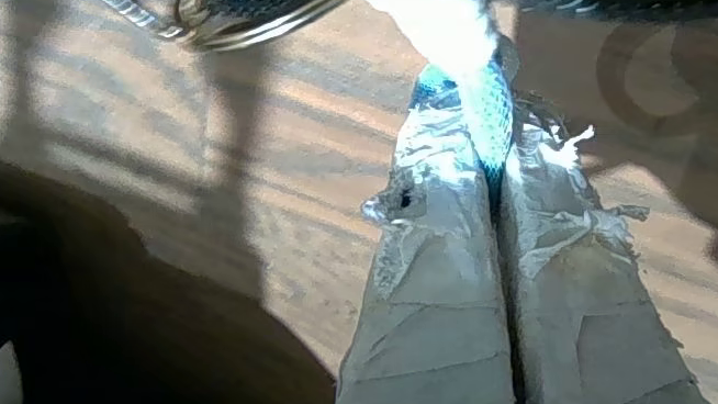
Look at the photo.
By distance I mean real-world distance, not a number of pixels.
How far does pixel [145, 188] sit from pixel [155, 222]? Roughly 1.9 centimeters.
Give me the range from the camera to pixel [141, 251]. Roughly 35.0 centimeters.
Looking at this photo, is pixel [155, 222] or pixel [471, 118] farther from where the picture was taken? Pixel [155, 222].
How far does the camera sit from pixel [91, 221]? Roughly 34.8 centimeters.
What is the distance between the camera and pixel [560, 269]? Roughly 8.5 centimeters.
